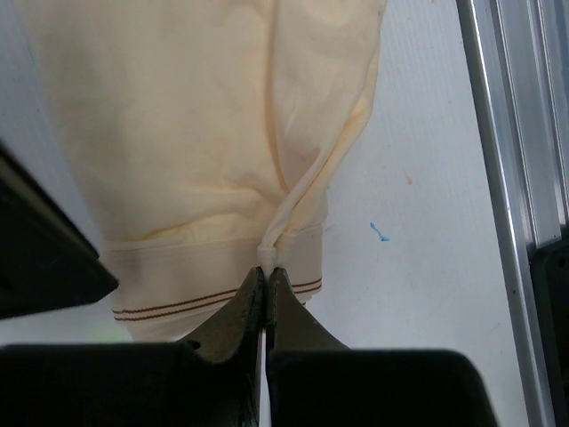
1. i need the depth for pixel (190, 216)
0.176 m
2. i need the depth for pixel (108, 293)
0.133 m
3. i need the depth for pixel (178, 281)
0.176 m
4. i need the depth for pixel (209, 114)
0.180 m
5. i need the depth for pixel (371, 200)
0.205 m
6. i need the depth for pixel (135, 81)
0.168 m
